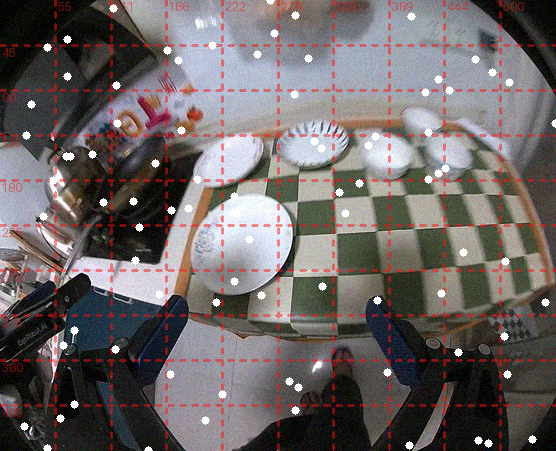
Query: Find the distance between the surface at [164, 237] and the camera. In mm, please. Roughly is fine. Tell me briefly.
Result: Roughly 495 mm.
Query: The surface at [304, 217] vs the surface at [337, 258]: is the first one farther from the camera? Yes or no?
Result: Yes.
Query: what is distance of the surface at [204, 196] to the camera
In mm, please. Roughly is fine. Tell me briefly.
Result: Looks like 521 mm.
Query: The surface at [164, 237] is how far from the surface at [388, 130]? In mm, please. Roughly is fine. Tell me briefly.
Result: Looks like 644 mm.
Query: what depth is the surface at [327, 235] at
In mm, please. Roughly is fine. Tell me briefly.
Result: Its depth is about 373 mm.
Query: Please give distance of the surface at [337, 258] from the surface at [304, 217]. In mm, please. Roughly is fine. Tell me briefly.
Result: Best guess: 102 mm.
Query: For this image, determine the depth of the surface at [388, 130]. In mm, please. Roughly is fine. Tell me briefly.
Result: 460 mm from the camera.
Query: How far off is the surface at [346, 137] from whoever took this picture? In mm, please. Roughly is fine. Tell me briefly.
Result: That's 449 mm.
